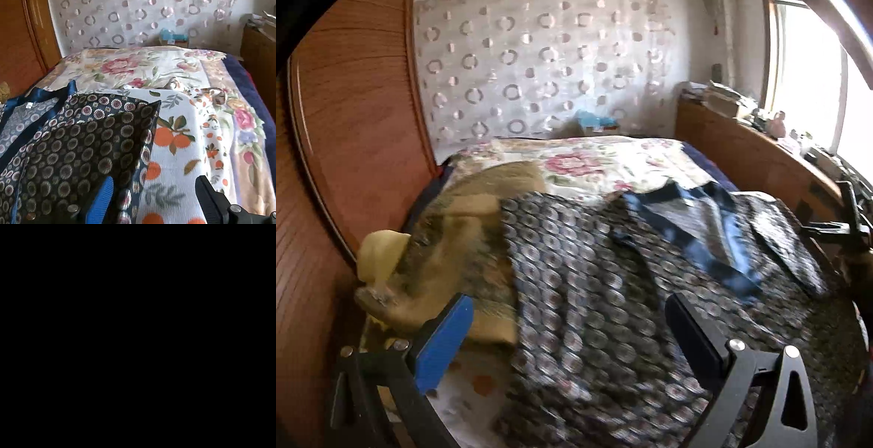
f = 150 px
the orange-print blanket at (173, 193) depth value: 122 mm
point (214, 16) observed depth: 1362 mm
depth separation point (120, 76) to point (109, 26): 843 mm
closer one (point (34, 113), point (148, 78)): Point (34, 113)
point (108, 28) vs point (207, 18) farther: Point (108, 28)
